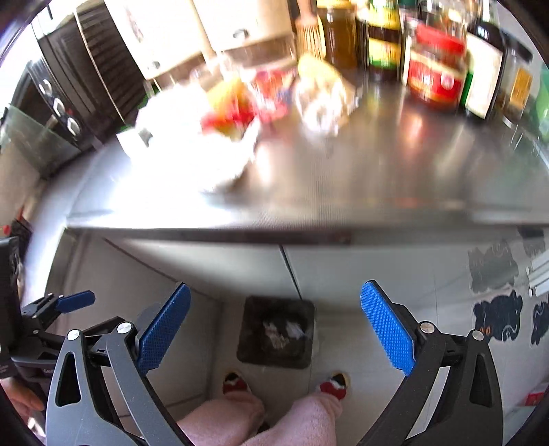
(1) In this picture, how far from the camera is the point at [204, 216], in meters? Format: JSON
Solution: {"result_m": 0.166}
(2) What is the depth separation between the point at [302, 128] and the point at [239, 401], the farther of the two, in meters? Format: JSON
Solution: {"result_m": 0.340}
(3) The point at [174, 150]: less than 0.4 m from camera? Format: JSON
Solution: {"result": true}
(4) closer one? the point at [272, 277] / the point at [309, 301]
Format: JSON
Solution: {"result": "point at [272, 277]"}
